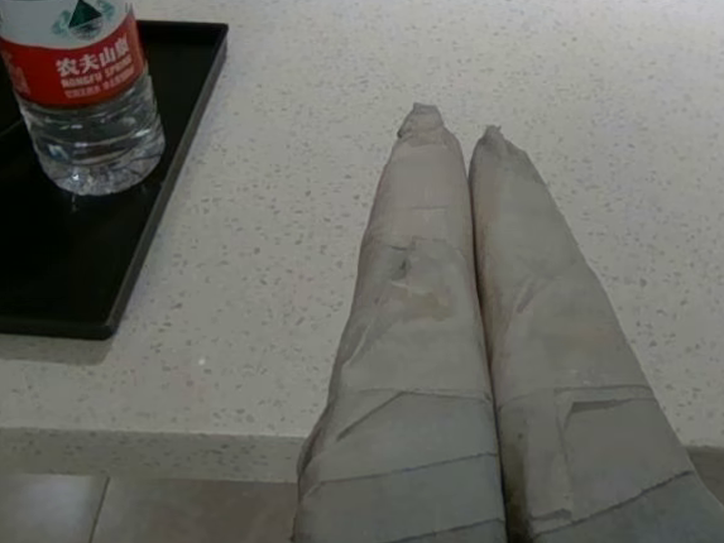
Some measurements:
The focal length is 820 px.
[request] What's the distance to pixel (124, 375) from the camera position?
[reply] 361 mm
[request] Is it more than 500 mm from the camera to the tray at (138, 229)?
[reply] nope
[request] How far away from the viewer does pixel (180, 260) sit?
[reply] 402 mm
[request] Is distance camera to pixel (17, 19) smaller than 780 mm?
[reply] yep
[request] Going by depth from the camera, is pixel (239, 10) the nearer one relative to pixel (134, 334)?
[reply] nope
